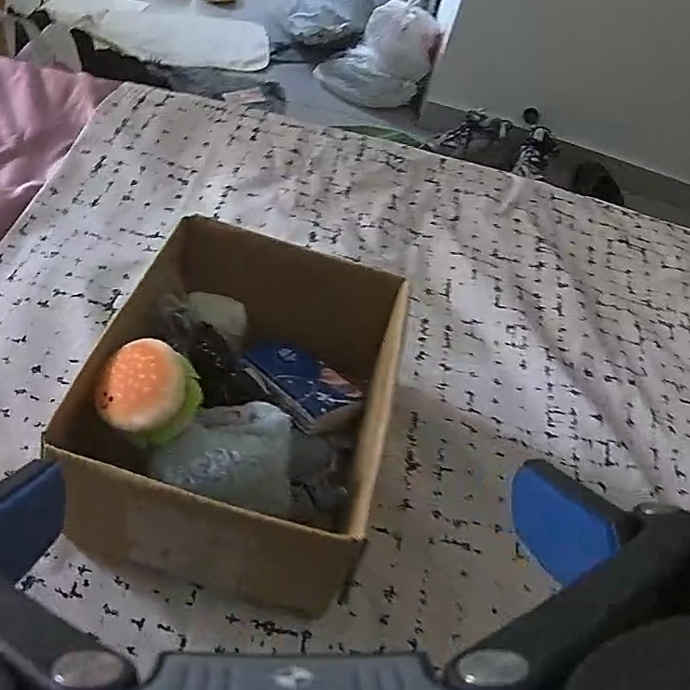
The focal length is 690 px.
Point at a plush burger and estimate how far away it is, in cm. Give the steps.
Position in the image: (148, 392)
Opposite edges: (117, 430), (178, 352)
Span in the image = sqrt((178 - 117)^2 + (430 - 352)^2) = 99 px
Real span: about 4.7 cm
Distance from the camera = focal length * real span / span in the image = 690 * 4.7 / 99 = 32.8 cm
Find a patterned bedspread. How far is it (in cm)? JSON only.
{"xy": [580, 332], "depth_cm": 55.1}
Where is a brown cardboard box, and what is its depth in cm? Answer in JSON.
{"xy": [199, 532], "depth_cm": 29.2}
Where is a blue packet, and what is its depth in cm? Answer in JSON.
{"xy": [306, 392], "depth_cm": 40.9}
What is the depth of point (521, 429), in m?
0.473
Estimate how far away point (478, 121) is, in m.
1.493
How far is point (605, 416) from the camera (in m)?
0.485
